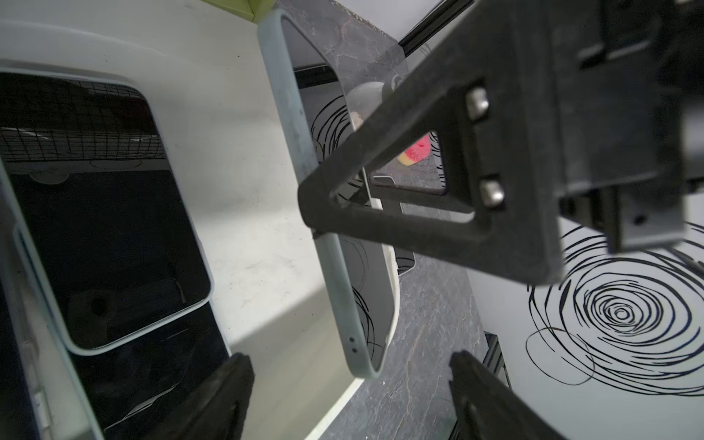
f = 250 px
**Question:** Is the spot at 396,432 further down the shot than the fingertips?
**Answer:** Yes.

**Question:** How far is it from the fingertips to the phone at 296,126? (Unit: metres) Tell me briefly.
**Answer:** roughly 0.090 metres

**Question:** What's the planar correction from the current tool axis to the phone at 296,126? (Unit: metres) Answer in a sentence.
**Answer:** Move the gripper 0.021 metres to the left and 0.076 metres up.

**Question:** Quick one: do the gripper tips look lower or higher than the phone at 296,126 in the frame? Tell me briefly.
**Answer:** In the frame, the gripper tips appear lower than the phone at 296,126.

